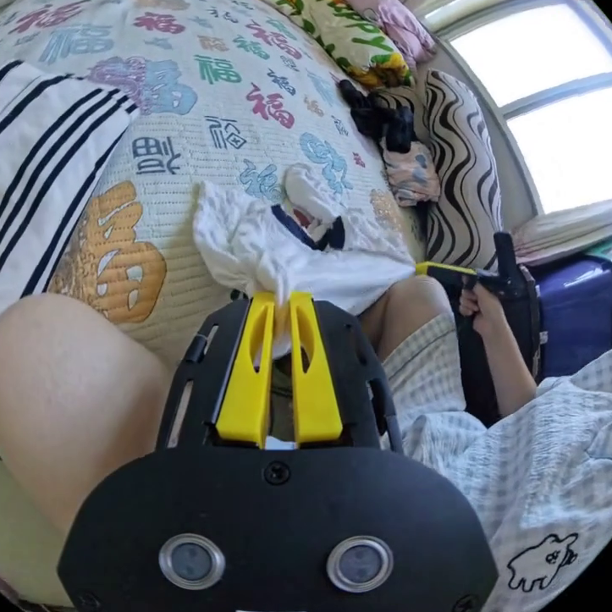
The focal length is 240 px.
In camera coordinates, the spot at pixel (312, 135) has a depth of 53.4 centimetres.
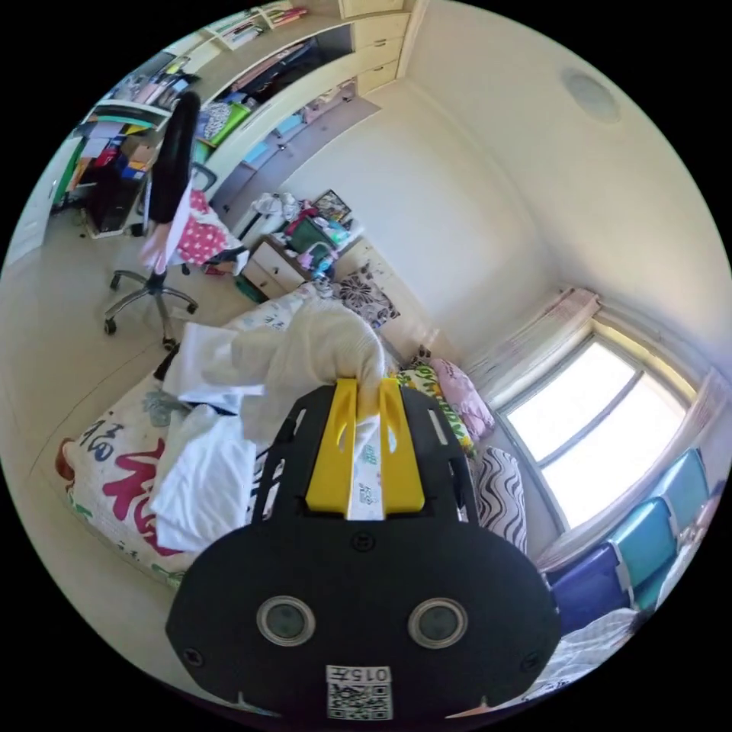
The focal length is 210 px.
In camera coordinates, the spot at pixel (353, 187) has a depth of 183.7 centimetres.
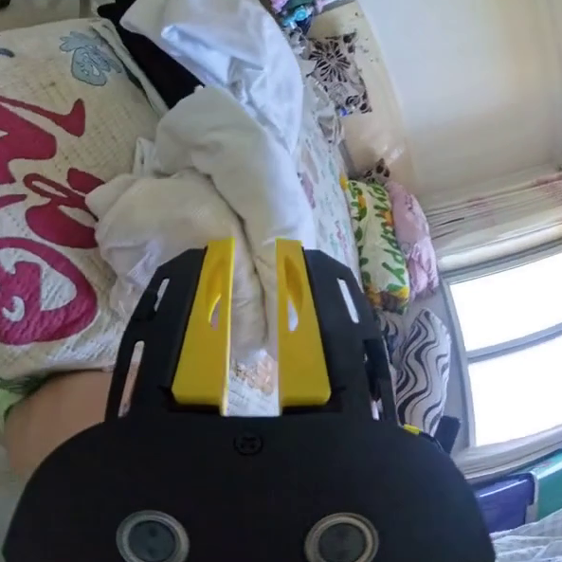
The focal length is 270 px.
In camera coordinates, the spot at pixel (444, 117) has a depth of 205.0 centimetres.
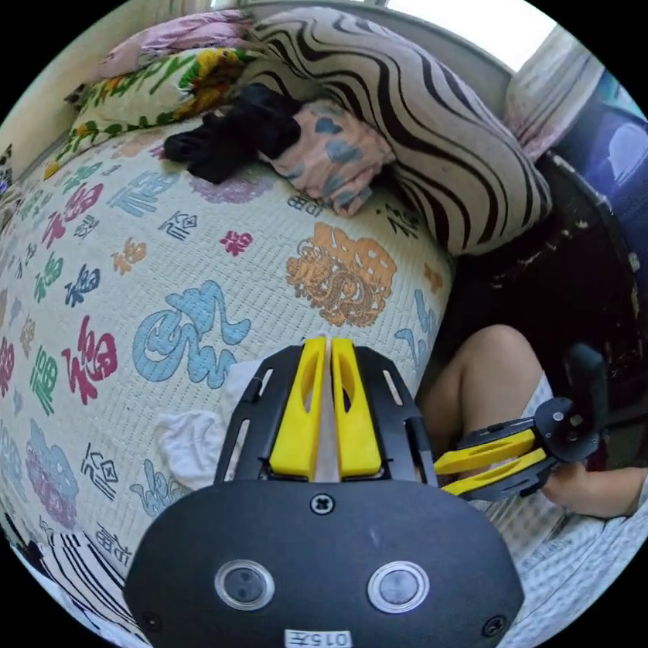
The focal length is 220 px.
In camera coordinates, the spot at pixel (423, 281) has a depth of 45.8 centimetres.
